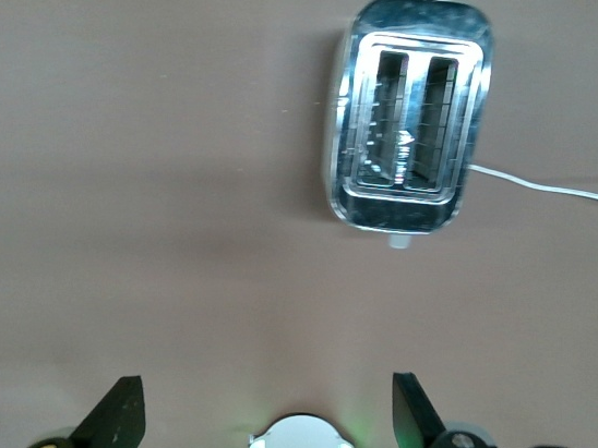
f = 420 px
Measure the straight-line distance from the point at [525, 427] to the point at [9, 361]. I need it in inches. ~37.1in
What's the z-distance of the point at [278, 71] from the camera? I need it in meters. ~0.606m
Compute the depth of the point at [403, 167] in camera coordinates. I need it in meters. ~0.458m
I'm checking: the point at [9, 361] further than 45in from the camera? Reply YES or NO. NO
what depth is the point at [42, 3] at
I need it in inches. ~23.0in
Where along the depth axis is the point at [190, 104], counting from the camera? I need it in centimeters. ~61.9cm
